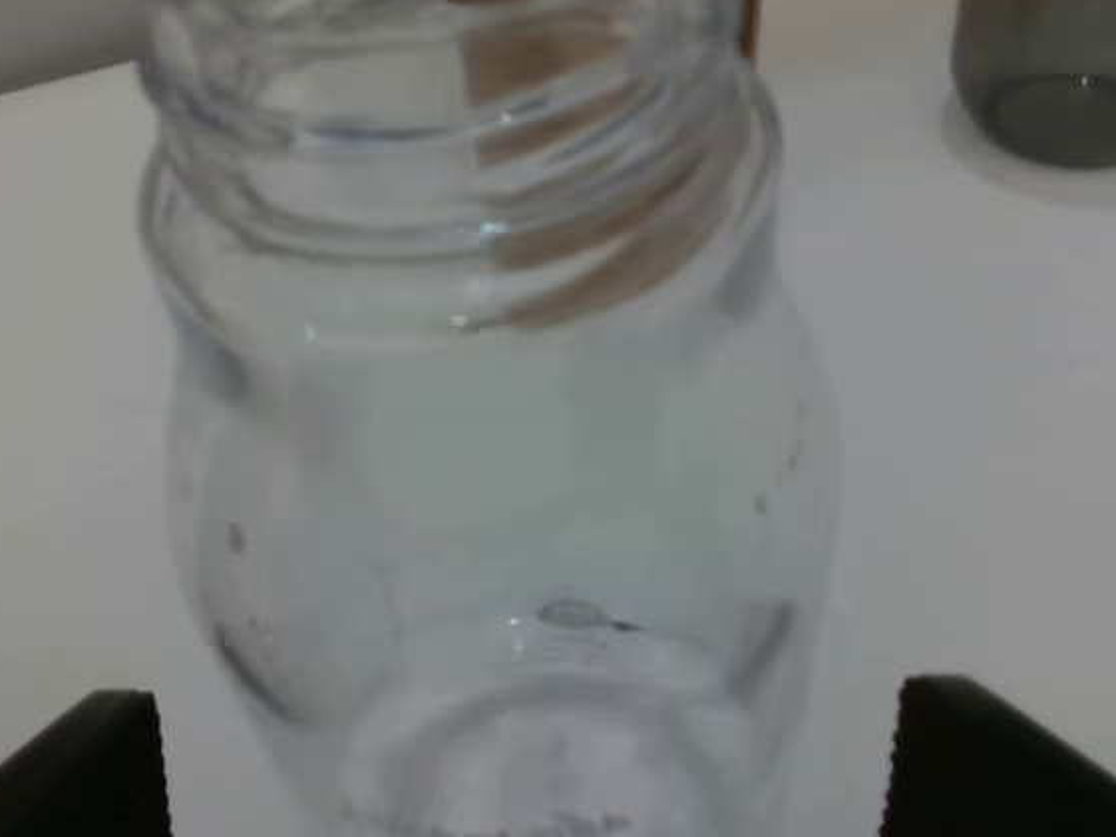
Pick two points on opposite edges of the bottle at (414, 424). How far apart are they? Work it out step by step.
Real span: about 14.1 cm
Opposite edges: (172, 431), (832, 412)
Span in pixels = sqrt((832 - 172)^2 + (431 - 412)^2) = 660 px
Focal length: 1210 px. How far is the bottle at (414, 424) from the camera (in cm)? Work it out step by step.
Distance from the camera = focal length * real span / span in pixels = 1210 * 14.1 / 660 = 25.9 cm
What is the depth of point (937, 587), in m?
0.212
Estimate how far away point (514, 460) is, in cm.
24.7
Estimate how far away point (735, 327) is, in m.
0.269
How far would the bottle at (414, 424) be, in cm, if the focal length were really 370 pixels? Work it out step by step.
Distance from the camera = focal length * real span / span in pixels = 370 * 14.1 / 660 = 7.9 cm
